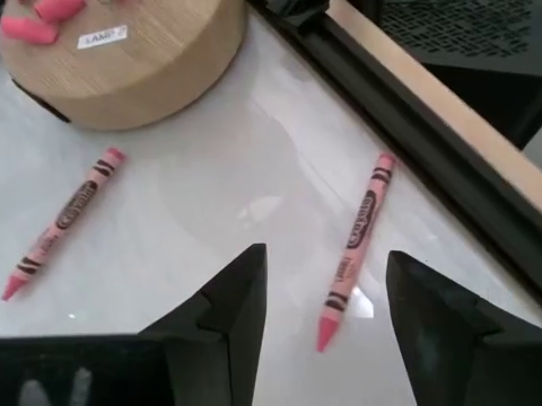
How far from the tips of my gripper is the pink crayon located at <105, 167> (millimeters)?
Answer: 152
